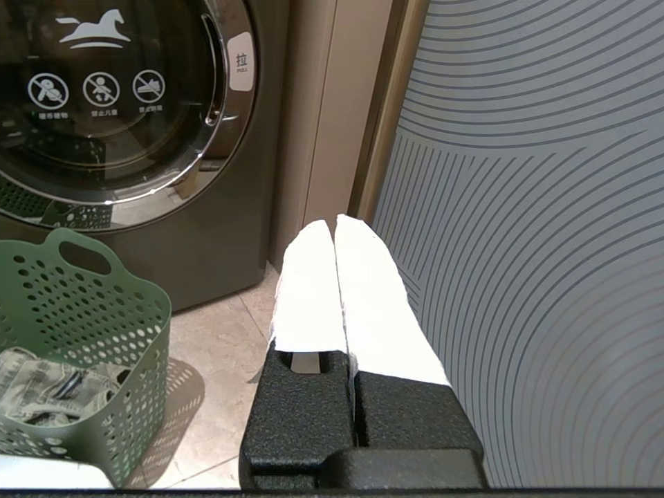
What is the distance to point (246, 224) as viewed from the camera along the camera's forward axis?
1.023 m

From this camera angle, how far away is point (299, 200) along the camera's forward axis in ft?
3.448

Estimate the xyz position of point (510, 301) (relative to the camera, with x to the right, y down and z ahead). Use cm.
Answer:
(19.7, 5.8, 51.8)

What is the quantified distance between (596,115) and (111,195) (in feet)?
2.400

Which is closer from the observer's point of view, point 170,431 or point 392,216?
point 392,216

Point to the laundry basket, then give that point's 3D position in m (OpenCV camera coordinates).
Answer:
(23, 305), at (-0.585, 0.107, 0.811)

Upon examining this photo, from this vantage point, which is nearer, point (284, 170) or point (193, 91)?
point (193, 91)

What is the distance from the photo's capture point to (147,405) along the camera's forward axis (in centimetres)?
73.5

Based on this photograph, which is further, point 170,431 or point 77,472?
point 170,431

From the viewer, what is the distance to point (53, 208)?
2.433ft

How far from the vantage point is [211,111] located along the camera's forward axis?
2.656 ft

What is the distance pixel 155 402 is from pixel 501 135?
27.18 inches

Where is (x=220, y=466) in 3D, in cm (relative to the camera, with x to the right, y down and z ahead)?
(-20.6, 40.2, 81.8)

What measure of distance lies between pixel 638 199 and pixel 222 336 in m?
0.869

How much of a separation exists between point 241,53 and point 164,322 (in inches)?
19.07

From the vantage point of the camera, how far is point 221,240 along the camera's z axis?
100.5cm

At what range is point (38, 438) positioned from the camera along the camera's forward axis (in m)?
0.561

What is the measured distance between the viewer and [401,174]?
0.578m
